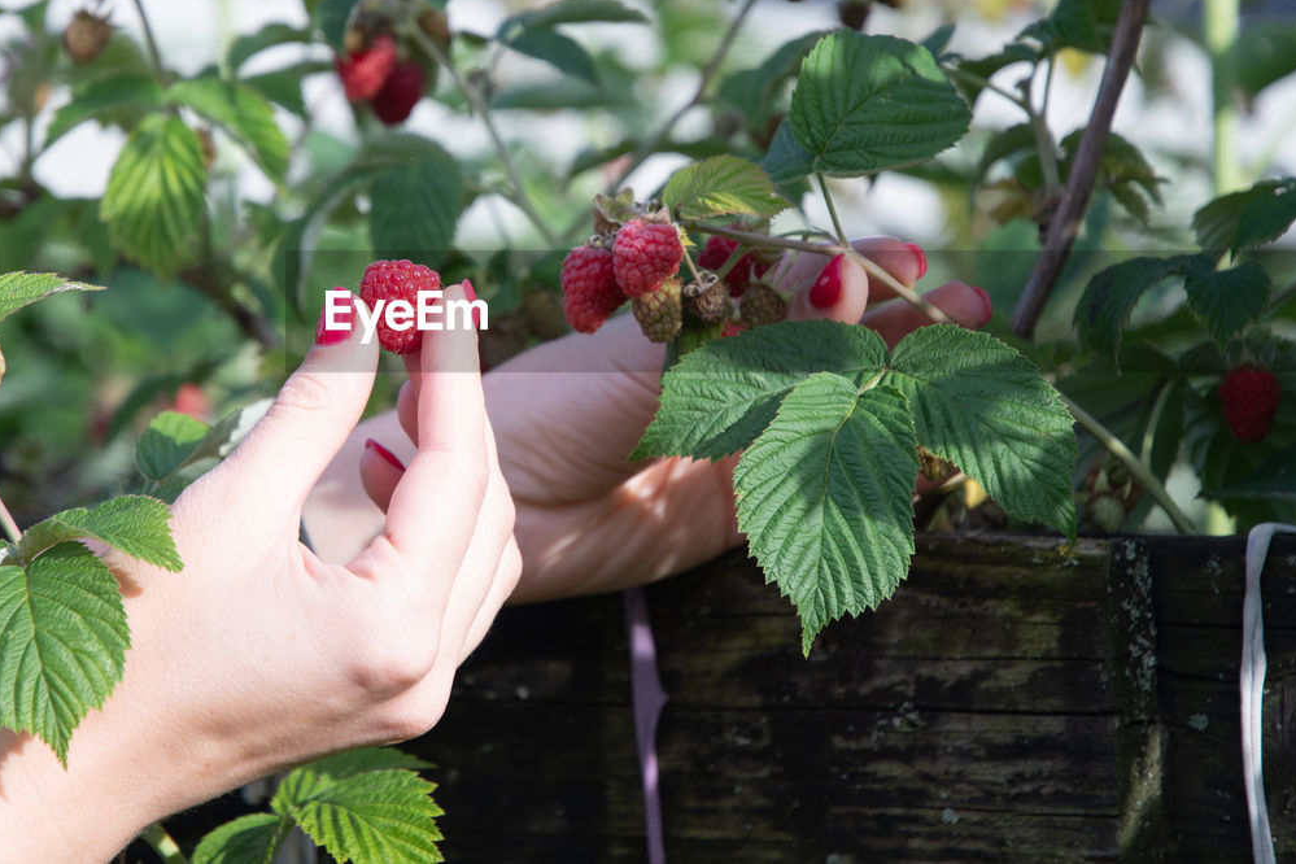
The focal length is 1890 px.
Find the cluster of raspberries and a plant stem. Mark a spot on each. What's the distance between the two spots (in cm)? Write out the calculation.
Cluster of raspberries: pixel (663, 284), depth ≈ 64.5 cm
Plant stem: pixel (1117, 69), depth ≈ 74.8 cm
Gap across the image ≈ 20.6 cm
Depth gap = 74.8 − 64.5 = 10.3 cm
Straight-line distance = √(gap across the image² + depth gap²) = √(20.6² + 10.3²) = 23.0 cm
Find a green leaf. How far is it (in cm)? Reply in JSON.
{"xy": [830, 498], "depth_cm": 61.4}
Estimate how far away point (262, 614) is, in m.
0.61
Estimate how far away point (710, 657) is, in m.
0.74
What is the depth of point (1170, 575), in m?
0.67
